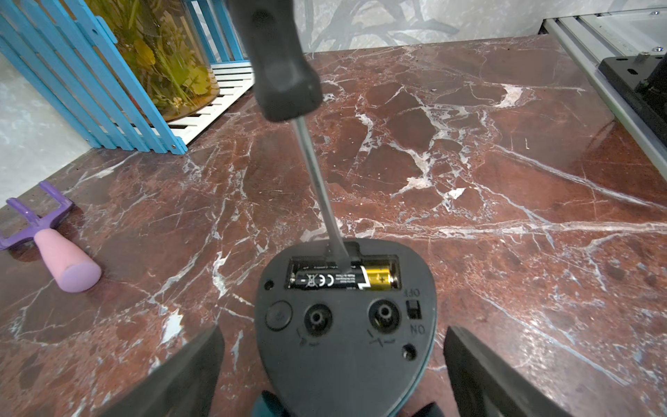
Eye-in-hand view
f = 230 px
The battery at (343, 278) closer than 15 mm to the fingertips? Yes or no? no
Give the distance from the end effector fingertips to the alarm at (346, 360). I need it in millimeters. 9
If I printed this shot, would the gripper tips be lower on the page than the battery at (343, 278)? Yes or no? yes
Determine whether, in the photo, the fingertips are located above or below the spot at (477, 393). above
